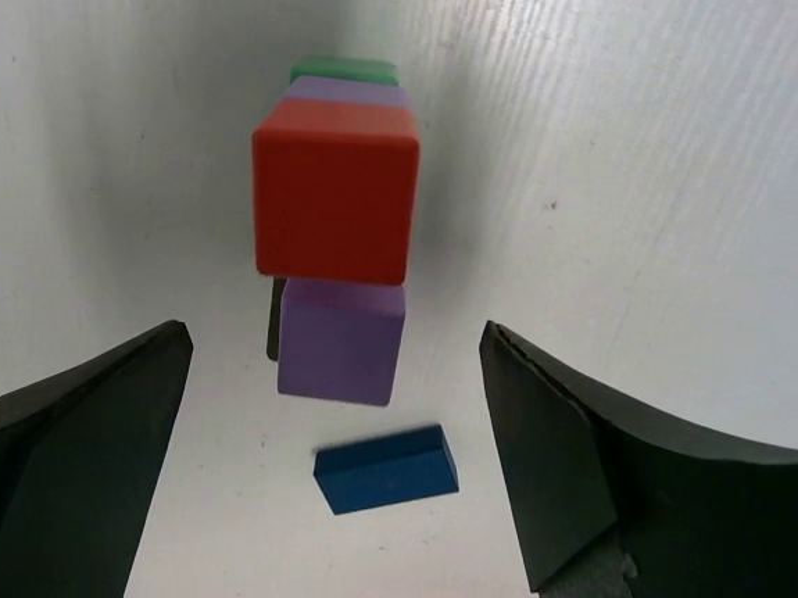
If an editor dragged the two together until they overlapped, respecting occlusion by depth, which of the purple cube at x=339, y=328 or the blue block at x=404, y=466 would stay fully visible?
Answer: the purple cube
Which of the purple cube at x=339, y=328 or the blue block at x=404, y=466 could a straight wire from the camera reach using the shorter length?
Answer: the purple cube
